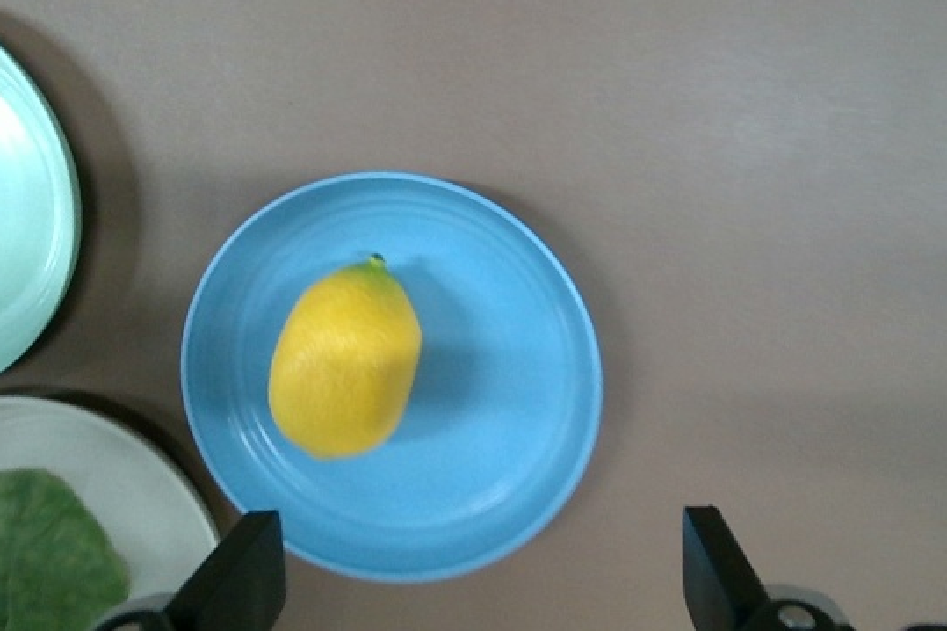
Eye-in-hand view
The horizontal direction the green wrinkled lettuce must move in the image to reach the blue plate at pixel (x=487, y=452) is right.
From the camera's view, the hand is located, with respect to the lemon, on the right.
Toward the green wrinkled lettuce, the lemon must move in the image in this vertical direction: down.
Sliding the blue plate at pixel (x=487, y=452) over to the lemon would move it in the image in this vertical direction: up.
